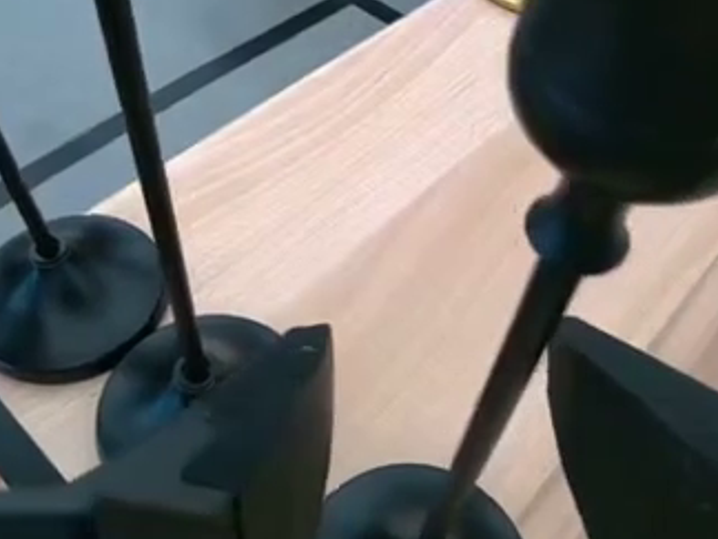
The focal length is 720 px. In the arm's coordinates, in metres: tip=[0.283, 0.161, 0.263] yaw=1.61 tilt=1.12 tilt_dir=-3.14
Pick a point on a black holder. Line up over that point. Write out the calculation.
Black holder: at (639, 67)
Going straight down, the gripper lands at: (408, 528)
Offset right in the picture ≈ 0.009 m
Offset up in the picture ≈ -0.011 m (as if seen from straight overhead; perspective puts the point's pixel above the landing spot)
Picture right, in the arm's axes = (cos(yaw), sin(yaw)) = (cos(1.61), sin(1.61)) = (-0.039, 0.999)
Picture up, in the arm's axes = (-sin(yaw), cos(yaw)) = (-0.999, -0.039)
Move = offset right × picture right + offset up × picture up = 0.009 × (-0.039, 0.999) + (-0.011) × (-0.999, -0.039) = (0.011, 0.009) m
Target = tip + move = (0.283, 0.161) + (0.011, 0.009) = (0.294, 0.170) m
Length of the move = √(0.011² + 0.009²) = 0.014 m
Lined up to begin with (within 0.02 m)? 0.014 < 0.02, so yes
